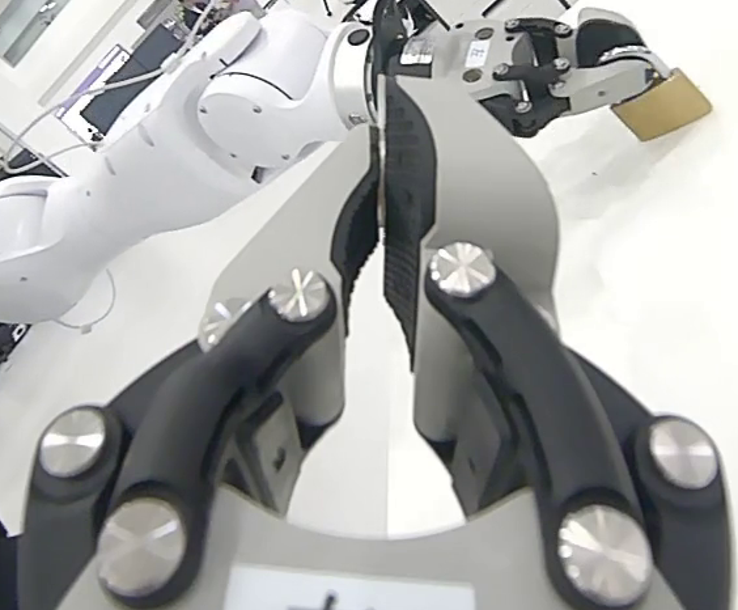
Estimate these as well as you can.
Q: What distance is pixel (505,190) from the camera at in cm? Return JSON.
A: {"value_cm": 10.5}
Q: Give me the range from the camera to pixel (631,334). Use cm. Return JSON.
A: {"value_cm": 31.6}
Q: At what distance from the camera does pixel (565,87) appear in cm? Return JSON.
A: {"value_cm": 34.0}
Q: Tell me if pixel (606,560) is nearer to the camera than 4 cm. Return JSON.
A: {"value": false}
Q: Taking pixel (702,597) as the closer one, how much farther is pixel (724,258) in cm? Return JSON.
A: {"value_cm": 21.7}
